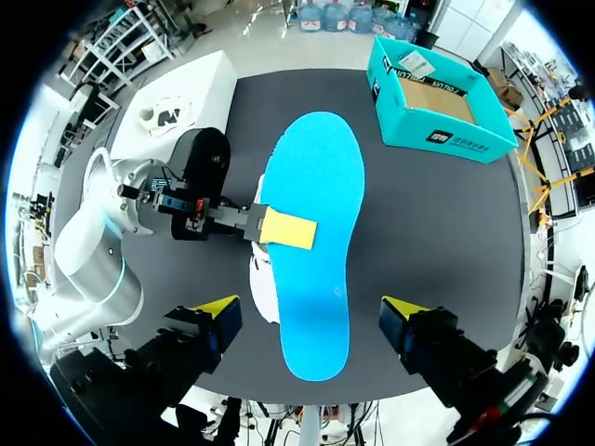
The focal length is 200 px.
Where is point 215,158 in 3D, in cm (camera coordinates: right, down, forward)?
(-9.8, -7.2, 17.3)

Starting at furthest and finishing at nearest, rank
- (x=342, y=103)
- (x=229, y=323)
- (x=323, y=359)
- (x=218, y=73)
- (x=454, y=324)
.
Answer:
(x=342, y=103), (x=218, y=73), (x=323, y=359), (x=229, y=323), (x=454, y=324)

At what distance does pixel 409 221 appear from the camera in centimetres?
41.1

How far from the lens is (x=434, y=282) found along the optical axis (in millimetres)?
396

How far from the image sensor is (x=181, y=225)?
14.3 cm

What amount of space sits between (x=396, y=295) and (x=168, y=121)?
796 millimetres

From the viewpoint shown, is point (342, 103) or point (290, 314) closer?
point (290, 314)

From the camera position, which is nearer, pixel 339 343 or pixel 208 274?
pixel 339 343

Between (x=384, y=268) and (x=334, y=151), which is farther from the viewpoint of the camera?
(x=384, y=268)

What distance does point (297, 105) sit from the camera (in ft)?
1.460

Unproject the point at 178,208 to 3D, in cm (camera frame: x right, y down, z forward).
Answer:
(-9.8, -1.5, 12.1)

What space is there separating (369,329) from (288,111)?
0.573m

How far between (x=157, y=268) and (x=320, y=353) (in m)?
0.525

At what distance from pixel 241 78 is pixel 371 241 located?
62.8 cm

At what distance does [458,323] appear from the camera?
0.381 meters

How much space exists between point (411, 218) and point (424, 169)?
138 mm

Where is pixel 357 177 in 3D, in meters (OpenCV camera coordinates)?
(0.040, -0.045, 0.162)

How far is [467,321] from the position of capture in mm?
380

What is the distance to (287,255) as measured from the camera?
0.153 metres

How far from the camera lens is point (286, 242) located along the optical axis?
142mm

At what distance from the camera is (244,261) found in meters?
0.415

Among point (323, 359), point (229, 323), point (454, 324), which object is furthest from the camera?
point (323, 359)

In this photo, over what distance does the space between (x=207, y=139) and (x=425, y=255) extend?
0.468m
